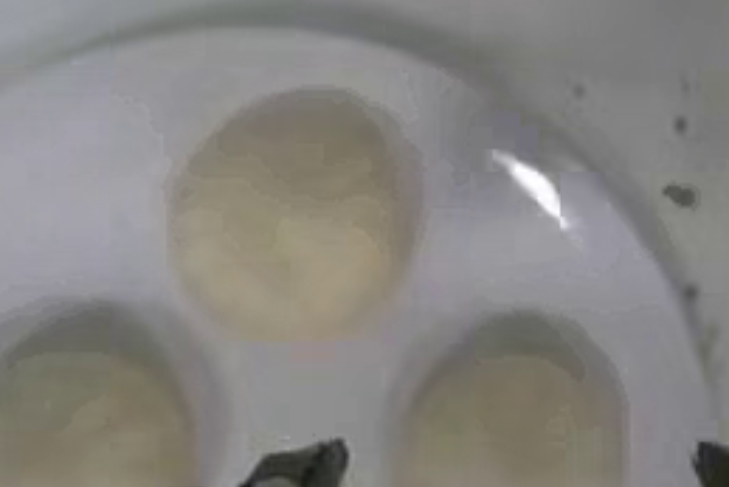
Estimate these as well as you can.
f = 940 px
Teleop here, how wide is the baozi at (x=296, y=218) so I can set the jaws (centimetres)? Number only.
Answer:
8.5
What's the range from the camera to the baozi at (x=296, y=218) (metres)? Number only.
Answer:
0.326
